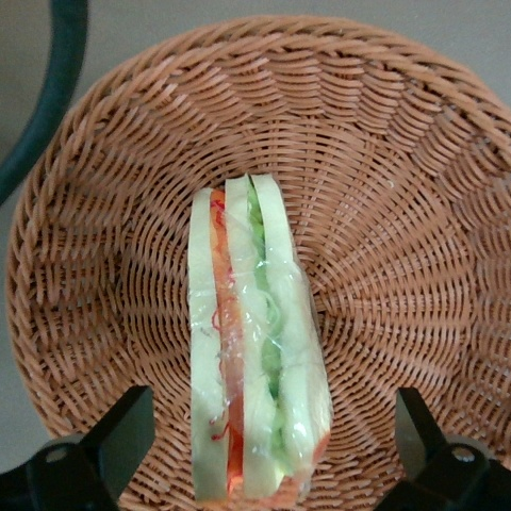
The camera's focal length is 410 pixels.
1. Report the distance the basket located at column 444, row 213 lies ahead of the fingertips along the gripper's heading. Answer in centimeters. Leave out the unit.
7.8
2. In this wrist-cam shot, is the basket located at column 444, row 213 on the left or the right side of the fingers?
right
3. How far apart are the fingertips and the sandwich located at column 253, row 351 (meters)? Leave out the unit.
0.019
